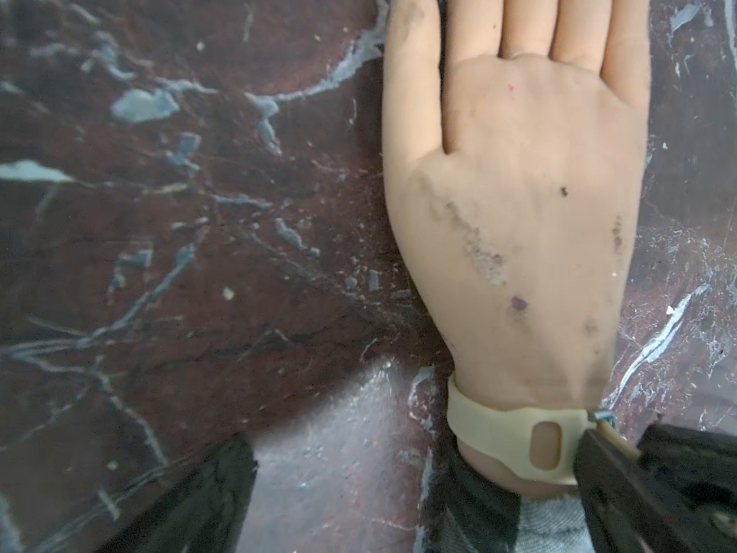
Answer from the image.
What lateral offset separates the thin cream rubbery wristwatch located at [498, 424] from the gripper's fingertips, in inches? 1.1 in right
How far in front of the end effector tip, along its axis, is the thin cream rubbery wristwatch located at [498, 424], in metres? 0.008 m
